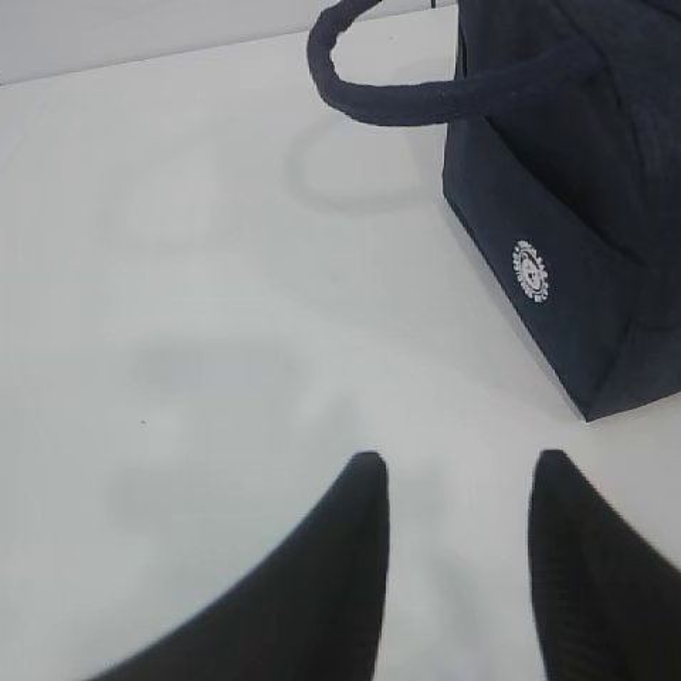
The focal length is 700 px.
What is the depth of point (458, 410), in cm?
40.0
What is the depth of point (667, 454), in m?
0.377
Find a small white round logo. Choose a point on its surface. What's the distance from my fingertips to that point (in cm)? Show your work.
Where the fingertips would meet: pixel (459, 523), depth ≈ 12.0 cm
Small white round logo: pixel (531, 270), depth ≈ 38.1 cm
Forward = object depth − fingertip depth = 38.1 − 12.0 = 26.1 cm
Right of the fingertips ≈ 4.5 cm
Down from the fingertips ≈ -6.1 cm
Total distance = √(forward² + right² + down²) = √(26.1² + 4.5² + (-6.1)²) = 27.2 cm
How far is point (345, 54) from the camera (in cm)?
62.4
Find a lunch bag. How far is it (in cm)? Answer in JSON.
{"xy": [644, 155], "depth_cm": 26.8}
